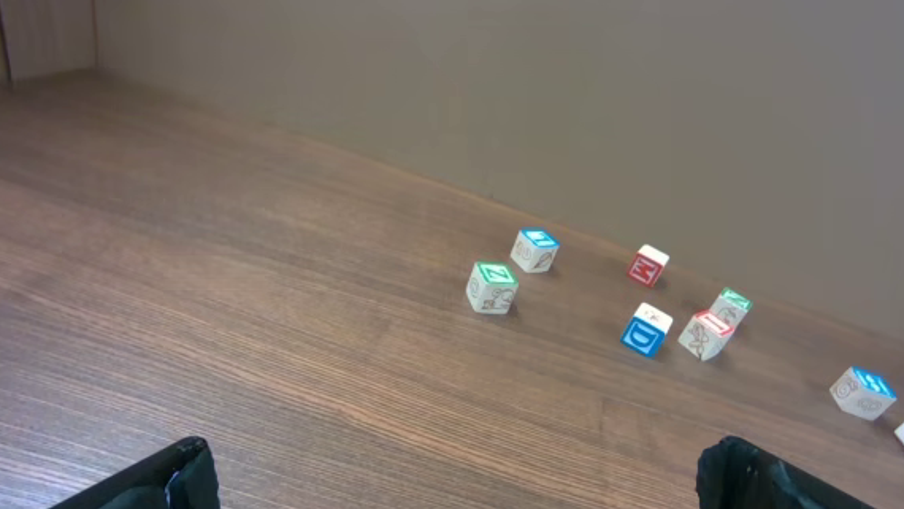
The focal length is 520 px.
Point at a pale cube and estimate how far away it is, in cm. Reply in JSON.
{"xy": [865, 397], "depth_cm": 44.7}
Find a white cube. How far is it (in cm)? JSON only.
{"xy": [490, 289], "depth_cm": 41.5}
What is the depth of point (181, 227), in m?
0.407
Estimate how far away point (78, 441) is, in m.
0.246
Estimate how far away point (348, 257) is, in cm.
43.9
